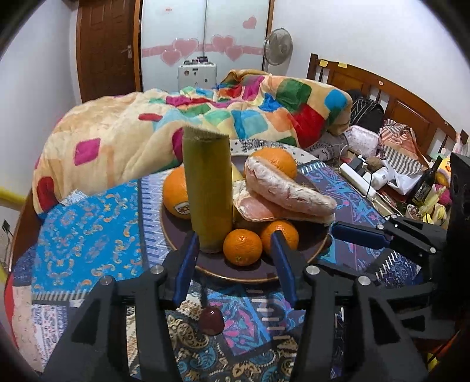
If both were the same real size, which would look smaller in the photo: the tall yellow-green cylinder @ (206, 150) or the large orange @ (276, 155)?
The large orange
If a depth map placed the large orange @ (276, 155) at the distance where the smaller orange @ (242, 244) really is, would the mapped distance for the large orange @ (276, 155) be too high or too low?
Too low
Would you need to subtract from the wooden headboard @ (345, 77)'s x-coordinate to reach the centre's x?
Yes
